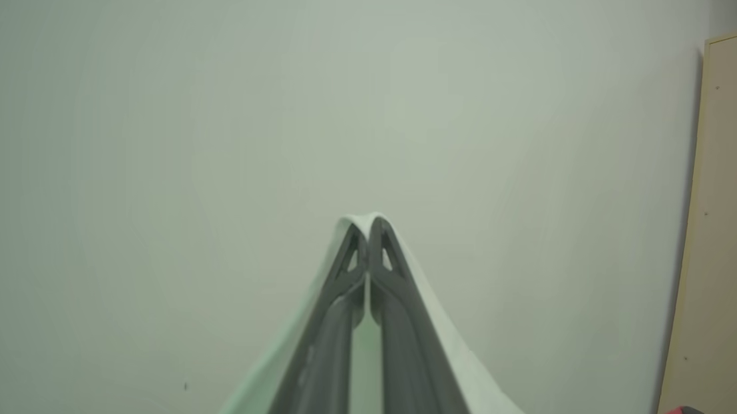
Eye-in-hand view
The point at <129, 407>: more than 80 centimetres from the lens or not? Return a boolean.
false
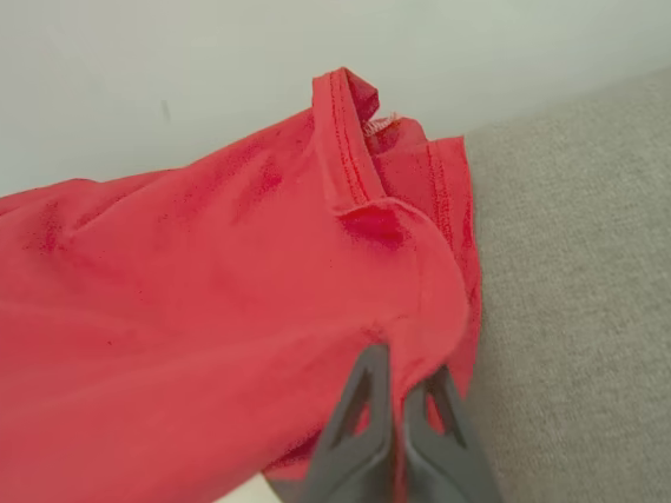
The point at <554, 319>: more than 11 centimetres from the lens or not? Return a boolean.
true
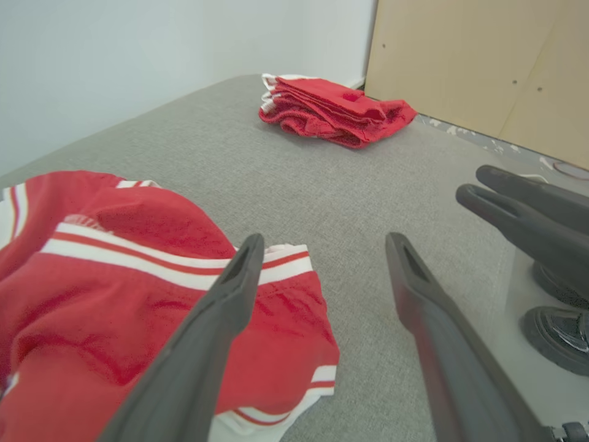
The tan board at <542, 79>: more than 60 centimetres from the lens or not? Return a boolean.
true
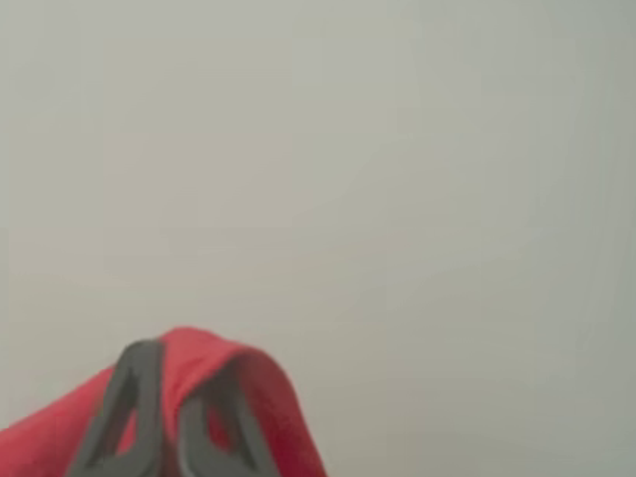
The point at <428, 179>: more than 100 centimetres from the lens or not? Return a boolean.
false
